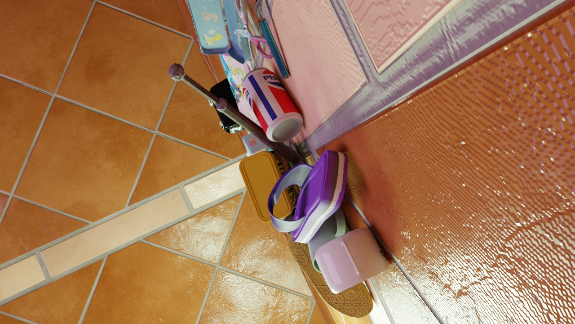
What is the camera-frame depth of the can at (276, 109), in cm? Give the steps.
Edges: (250, 71), (291, 138)
Physical size parallel to the image plane ≈ 14.2 cm
Size in the image = √((291 - 250)² + (138 - 71)²) = 79 px
Focal length ≈ 410 px
Depth = focal length × physical size / size in the image = 410 × 14.2 / 79 = 73.7 cm
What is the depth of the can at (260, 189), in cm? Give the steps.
Edges: (257, 152), (283, 218)
Physical size parallel to the image plane ≈ 14.1 cm
Size in the image = √((283 - 257)² + (218 - 152)²) = 71 px
Depth = focal length × physical size / size in the image = 410 × 14.1 / 71 = 81.4 cm
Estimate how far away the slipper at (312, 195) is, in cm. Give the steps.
Edges: (345, 154), (277, 230)
Physical size parallel to the image plane ≈ 16.2 cm
Size in the image = √((345 - 277)² + (230 - 154)²) = 102 px
Depth = focal length × physical size / size in the image = 410 × 16.2 / 102 = 65.1 cm
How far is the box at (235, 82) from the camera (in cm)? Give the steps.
Edges: (232, 58), (256, 124)
Physical size parallel to the image plane ≈ 17.5 cm
Size in the image = √((256 - 232)² + (124 - 58)²) = 70 px
Depth = focal length × physical size / size in the image = 410 × 17.5 / 70 = 102.5 cm
